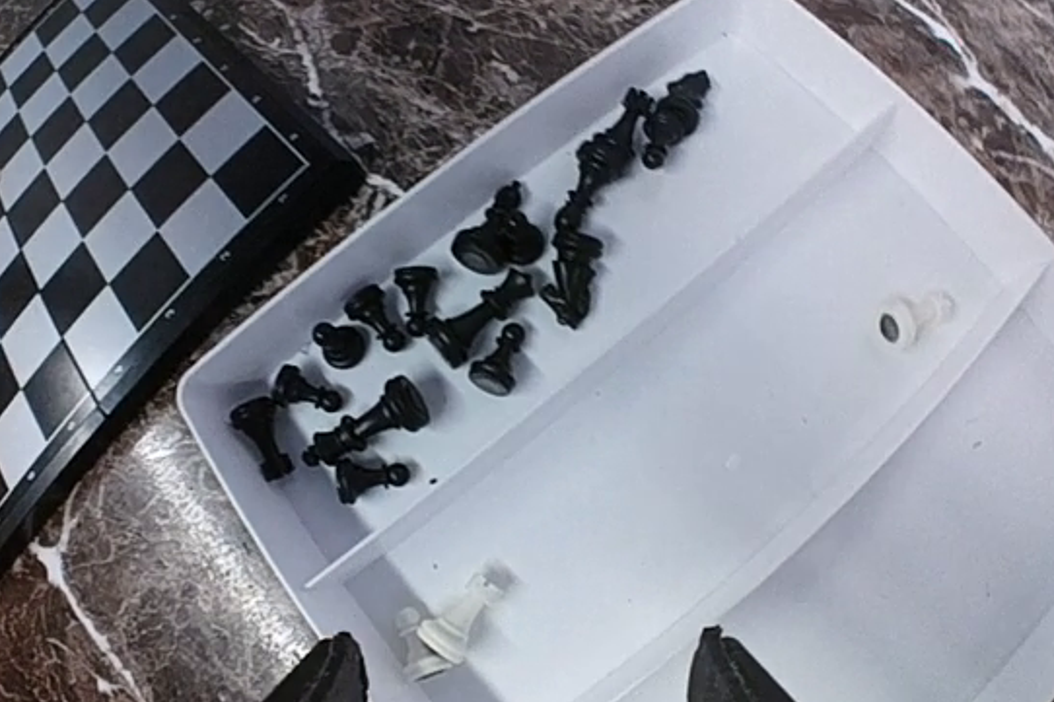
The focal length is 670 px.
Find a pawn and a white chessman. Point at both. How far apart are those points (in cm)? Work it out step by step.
Pawn: at (492, 378), depth ≈ 21.2 cm
White chessman: at (446, 634), depth ≈ 19.0 cm
Difference across the image ≈ 8.0 cm
Depth difference = 21.2 - 19.0 = 2.2 cm
Distance = √(difference across the image² + depth difference²) = √(8.0² + 2.2²) = 8.3 cm
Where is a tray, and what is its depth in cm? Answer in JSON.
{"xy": [920, 527], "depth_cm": 19.3}
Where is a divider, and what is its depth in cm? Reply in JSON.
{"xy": [885, 436], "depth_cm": 20.0}
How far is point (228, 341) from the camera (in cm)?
20.3
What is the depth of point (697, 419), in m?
0.213
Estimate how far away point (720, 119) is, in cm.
24.2
